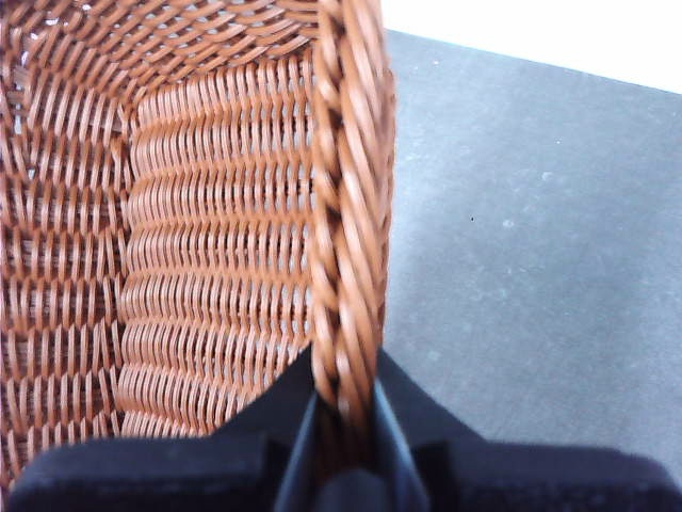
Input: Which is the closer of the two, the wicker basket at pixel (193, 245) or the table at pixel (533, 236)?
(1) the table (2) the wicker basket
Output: (2)
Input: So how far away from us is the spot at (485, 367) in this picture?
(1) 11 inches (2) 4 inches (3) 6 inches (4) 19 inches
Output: (4)
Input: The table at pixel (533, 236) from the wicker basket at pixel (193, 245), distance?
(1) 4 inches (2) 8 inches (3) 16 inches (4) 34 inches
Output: (3)
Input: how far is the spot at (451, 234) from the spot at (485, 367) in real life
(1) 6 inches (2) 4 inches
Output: (1)
